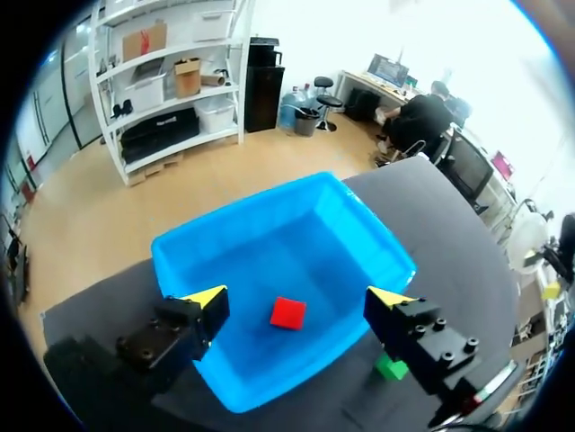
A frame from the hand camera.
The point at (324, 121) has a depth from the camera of 1997 millimetres.
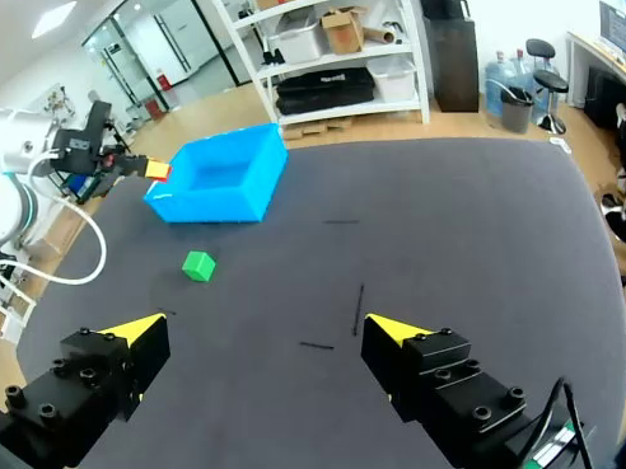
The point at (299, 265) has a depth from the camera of 330 millimetres.
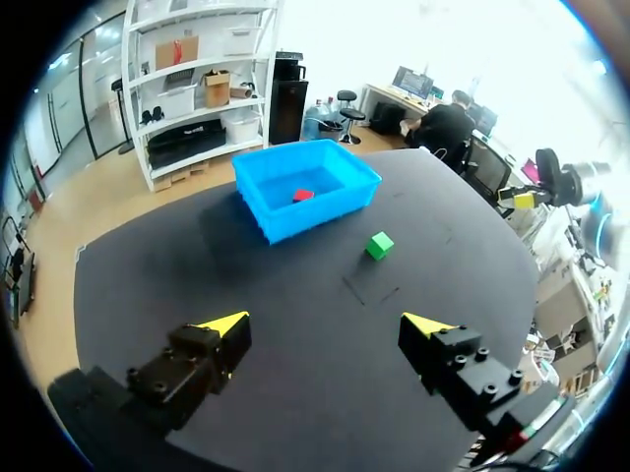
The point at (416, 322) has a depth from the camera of 81 millimetres.
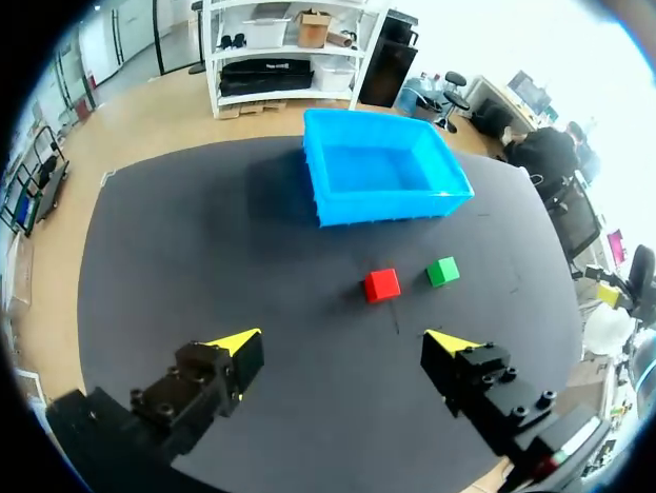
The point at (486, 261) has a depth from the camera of 309 millimetres.
